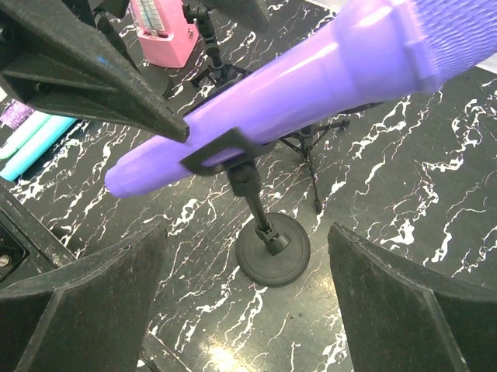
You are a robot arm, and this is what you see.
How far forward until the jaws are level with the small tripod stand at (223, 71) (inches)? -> Approximately 16 in.
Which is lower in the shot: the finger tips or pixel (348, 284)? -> Pixel (348, 284) is lower in the shot.
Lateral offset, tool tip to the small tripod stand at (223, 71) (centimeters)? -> Estimate: 4 cm left.
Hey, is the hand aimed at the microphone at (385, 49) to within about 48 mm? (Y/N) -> N
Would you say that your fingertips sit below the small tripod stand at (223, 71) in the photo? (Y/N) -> Y.
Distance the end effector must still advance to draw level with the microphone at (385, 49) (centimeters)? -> 2 cm in the pointing direction.
